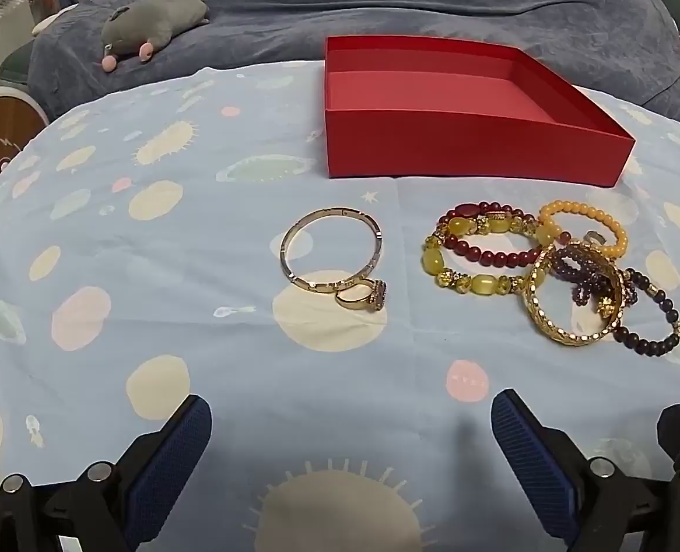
(1) Please estimate how far the spot at (80, 88) lies from the empty red box at (465, 143). (Unit: inches)
Solution: 46
(2) Please estimate how far the grey plush at (156, 21) lies from the spot at (189, 57). (Unit: inches)
Solution: 8
(3) Please estimate how far the spot at (44, 298) lies from the spot at (173, 153). (Unit: inches)
Solution: 7
